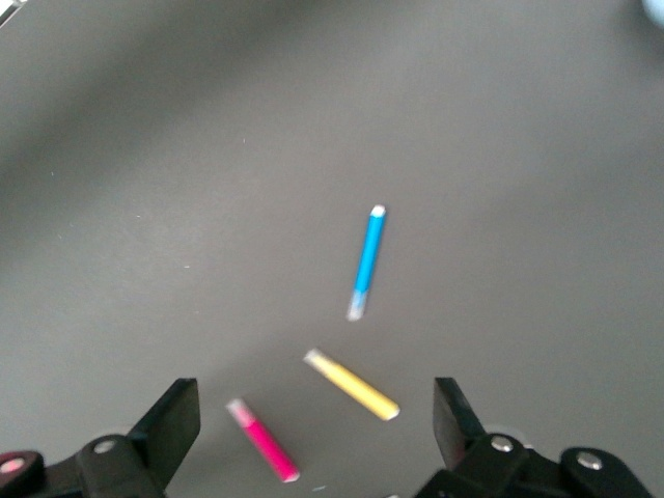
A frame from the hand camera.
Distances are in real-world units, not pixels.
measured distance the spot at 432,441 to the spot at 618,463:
0.457 m
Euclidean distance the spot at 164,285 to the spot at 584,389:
0.524 m
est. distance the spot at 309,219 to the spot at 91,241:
0.268 m
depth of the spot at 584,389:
0.479 m
